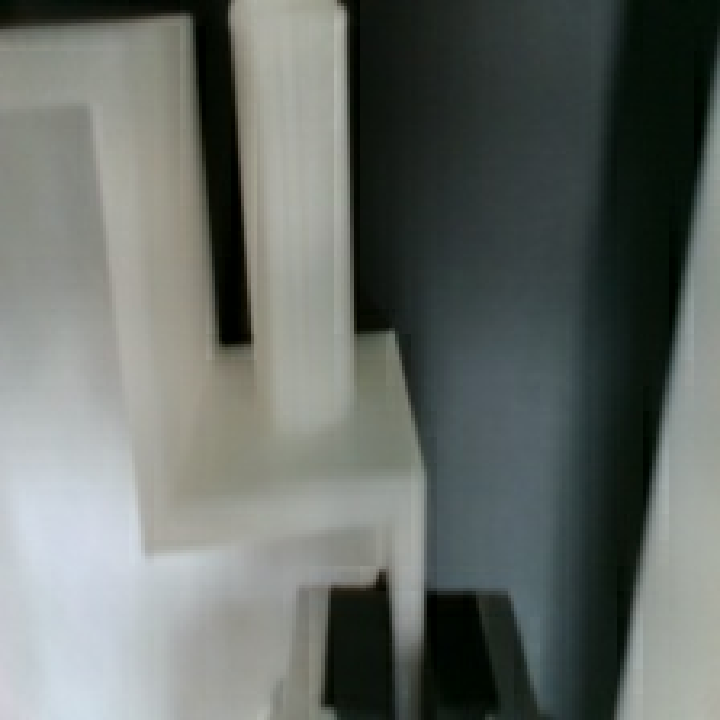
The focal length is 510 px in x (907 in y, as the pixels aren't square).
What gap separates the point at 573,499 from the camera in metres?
0.101

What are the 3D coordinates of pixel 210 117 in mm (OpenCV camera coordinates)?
(-23, -19, 74)

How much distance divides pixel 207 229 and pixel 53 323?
0.086 ft

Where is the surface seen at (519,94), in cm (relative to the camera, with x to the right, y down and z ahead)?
(2.5, -2.4, 8.4)

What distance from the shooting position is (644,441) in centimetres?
10.0

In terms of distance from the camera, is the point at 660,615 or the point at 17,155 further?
the point at 660,615

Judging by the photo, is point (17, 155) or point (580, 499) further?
point (580, 499)

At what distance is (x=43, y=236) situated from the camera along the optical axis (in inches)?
3.04

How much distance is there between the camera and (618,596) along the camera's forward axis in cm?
10.7

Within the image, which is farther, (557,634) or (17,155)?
(557,634)

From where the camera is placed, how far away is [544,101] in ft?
0.277

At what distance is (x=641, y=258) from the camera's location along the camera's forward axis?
92 mm

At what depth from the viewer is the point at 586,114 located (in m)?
0.086

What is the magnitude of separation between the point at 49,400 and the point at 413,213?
0.062m

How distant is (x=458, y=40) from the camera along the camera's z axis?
81 millimetres

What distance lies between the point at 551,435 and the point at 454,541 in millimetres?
22

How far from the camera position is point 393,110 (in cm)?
8.3

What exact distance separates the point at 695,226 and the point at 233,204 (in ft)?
0.265

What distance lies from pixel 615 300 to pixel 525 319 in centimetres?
1.7

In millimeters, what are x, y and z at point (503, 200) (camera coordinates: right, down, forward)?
(24, -15, 87)
